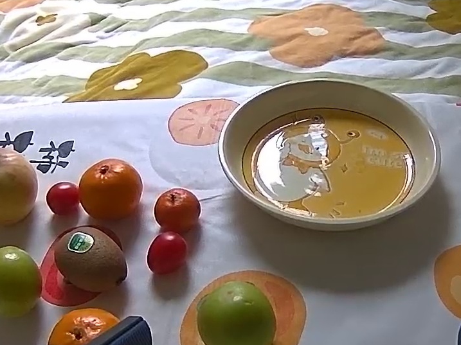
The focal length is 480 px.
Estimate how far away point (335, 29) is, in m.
0.998
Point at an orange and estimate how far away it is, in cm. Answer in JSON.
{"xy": [110, 185], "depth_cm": 38.5}
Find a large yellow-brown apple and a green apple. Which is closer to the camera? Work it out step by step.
Large yellow-brown apple: at (3, 180), depth ~ 36.5 cm
Green apple: at (235, 313), depth ~ 30.4 cm
Compare the depths: 30.4 < 36.5
Closer: green apple
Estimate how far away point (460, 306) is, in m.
0.355
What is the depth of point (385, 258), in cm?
38.5
